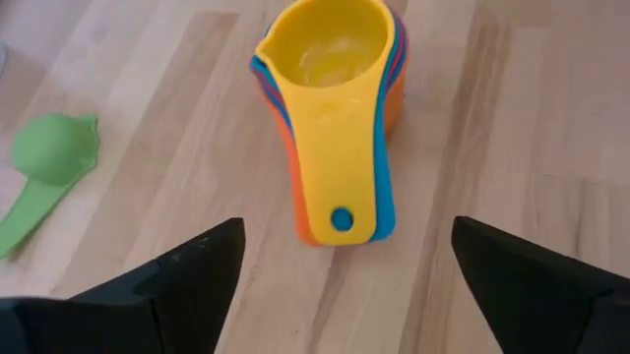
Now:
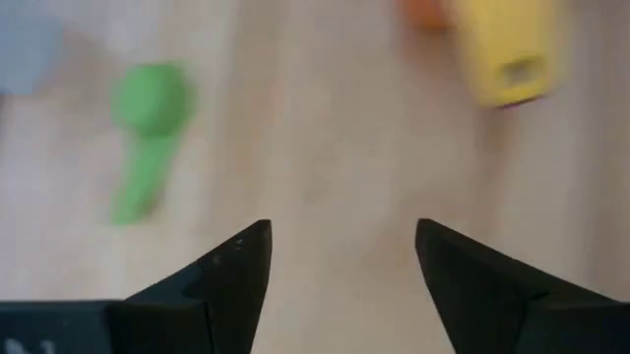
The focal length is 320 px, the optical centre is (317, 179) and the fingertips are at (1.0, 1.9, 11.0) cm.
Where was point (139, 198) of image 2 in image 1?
[12, 242]
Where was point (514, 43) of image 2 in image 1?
[338, 193]
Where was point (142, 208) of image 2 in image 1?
[14, 255]
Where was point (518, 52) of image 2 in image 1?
[340, 202]
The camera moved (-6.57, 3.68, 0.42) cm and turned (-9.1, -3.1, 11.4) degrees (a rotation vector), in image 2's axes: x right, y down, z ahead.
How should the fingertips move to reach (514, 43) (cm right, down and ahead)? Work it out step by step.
Match in image 1: (338, 193)
Lens distortion: small
Without the rotation = (338, 193) rotated by (9.1, 3.1, -11.4) degrees = (353, 136)
Parallax in x = 353 − 514 = -161 px
Pixels from centre = 353 − 317 = 36 px
Depth = (focal length × move right − pixels from centre × move ahead) / parallax = (320 × (-6.57) − 36 × 0.42) / (-161) = (-2102.4 − 15.12) / (-161) = -2117.52 / (-161) = 13.2 cm
Right of the camera = (x − centre x) × depth / focal length = (514 − 317) × 13.2 / 320 = 8.1 cm
Down from the camera = (y − centre y) × depth / focal length = (43 − 179) × 13.2 / 320 = -5.6 cm
From the fingertips = (right, down, depth) − fingertips = (8.1, -5.6, 13.2) − (1.0, 1.9, 11.0) = (7.1, -7.5, 2.2) cm
Would closing now pinch that exact spot? no
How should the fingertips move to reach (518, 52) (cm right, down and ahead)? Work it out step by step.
Match in image 1: (340, 202)
Lens distortion: small
Without the rotation = (340, 202) rotated by (9.1, 3.1, -11.4) degrees = (357, 145)
Parallax in x = 357 − 518 = -161 px
Pixels from centre = 357 − 317 = 40 px
Depth = (focal length × move right − pixels from centre × move ahead) / parallax = (320 × (-6.57) − 40 × 0.42) / (-161) = (-2102.4 − 16.8) / (-161) = -2119.2 / (-161) = 13.2 cm
Right of the camera = (x − centre x) × depth / focal length = (518 − 317) × 13.2 / 320 = 8.3 cm
Down from the camera = (y − centre y) × depth / focal length = (52 − 179) × 13.2 / 320 = -5.2 cm
From the fingertips = (right, down, depth) − fingertips = (8.3, -5.2, 13.2) − (1.0, 1.9, 11.0) = (7.3, -7.1, 2.2) cm
Would closing now pinch that exact spot? no
